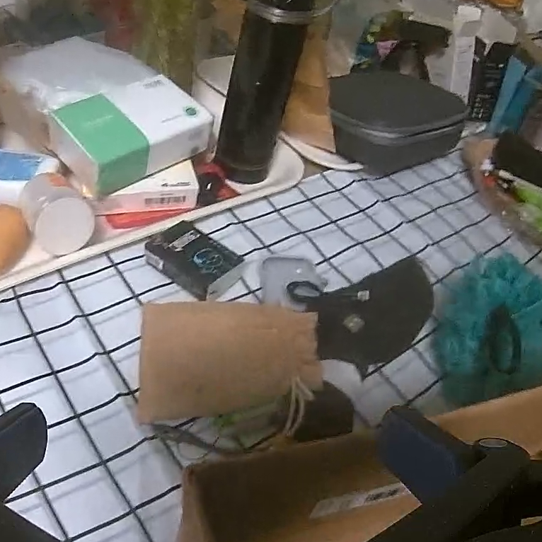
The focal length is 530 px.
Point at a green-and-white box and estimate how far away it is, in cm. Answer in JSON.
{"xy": [122, 135], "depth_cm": 45.1}
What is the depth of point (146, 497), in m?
0.326
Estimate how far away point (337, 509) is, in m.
0.231
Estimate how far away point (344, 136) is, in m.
0.591
